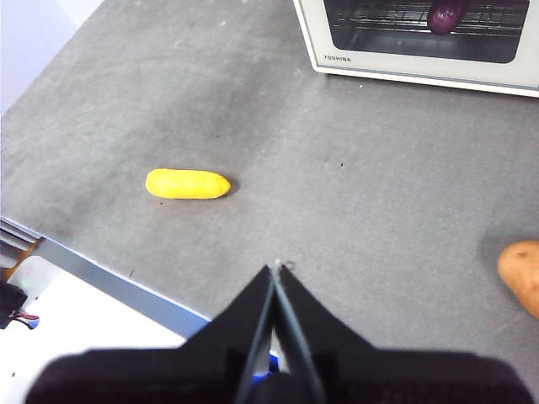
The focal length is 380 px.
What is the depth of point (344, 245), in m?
0.460
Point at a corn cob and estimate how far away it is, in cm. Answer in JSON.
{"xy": [186, 184], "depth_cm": 52.8}
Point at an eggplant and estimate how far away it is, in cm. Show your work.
Location: (445, 13)
Opposite edges: (428, 17), (461, 17)
Size in pixels = 461 − 428 = 33 px
Actual size ≈ 3.5 cm
Depth = focal length × actual size ÷ size in pixels = 380 × 3.5 ÷ 33 = 40.3 cm
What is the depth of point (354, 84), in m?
0.573
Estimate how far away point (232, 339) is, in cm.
8.1
